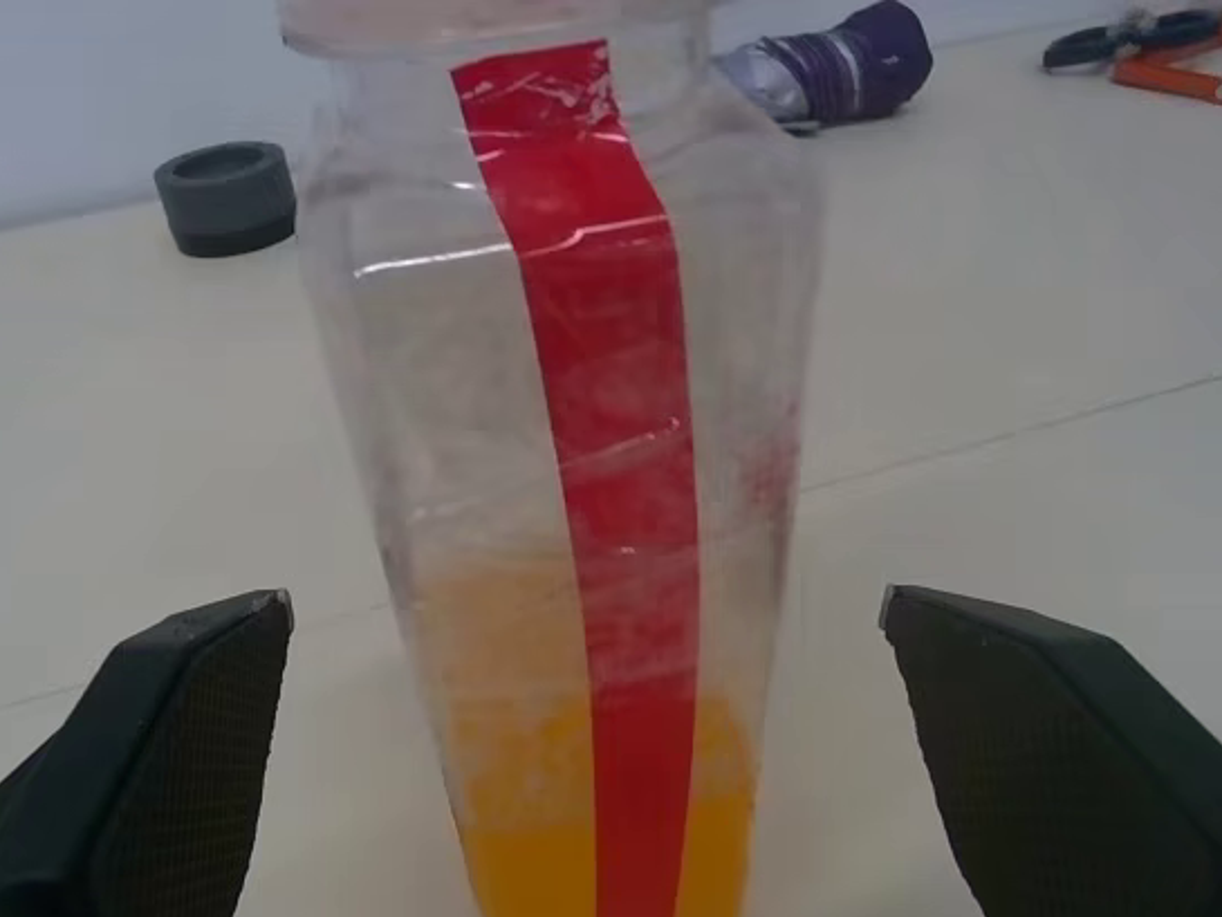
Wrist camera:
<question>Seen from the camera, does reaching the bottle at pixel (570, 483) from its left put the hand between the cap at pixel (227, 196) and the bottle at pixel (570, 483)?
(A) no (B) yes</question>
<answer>B</answer>
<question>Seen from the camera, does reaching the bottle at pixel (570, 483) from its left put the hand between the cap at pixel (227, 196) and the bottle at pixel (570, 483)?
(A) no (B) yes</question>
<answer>B</answer>
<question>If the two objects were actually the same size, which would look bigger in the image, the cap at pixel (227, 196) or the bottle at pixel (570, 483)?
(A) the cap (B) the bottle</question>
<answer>B</answer>
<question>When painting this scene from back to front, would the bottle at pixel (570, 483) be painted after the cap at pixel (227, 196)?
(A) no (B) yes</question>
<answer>B</answer>
